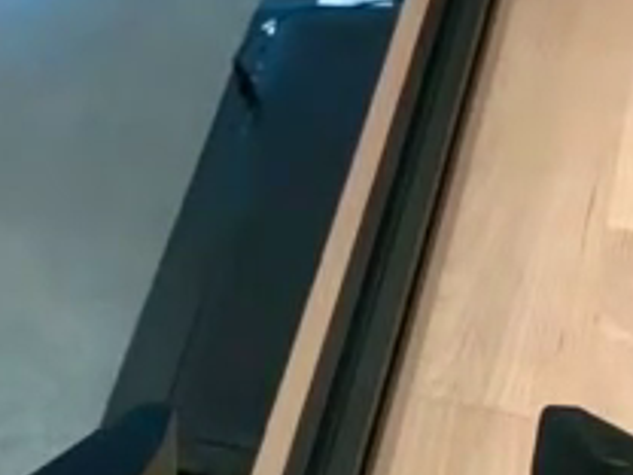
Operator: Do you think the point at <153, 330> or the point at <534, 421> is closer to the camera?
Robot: The point at <534, 421>, by the look of it.
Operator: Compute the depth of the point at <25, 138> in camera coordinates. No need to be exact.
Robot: Roughly 169 cm.
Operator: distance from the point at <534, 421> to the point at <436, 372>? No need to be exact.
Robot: Approximately 3 cm.
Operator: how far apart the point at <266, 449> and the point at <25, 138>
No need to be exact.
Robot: Roughly 150 cm in a straight line.
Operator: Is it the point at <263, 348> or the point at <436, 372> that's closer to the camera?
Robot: The point at <436, 372>, it seems.
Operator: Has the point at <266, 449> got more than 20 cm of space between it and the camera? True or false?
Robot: True.
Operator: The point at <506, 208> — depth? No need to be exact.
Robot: The point at <506, 208> sits about 33 cm away.
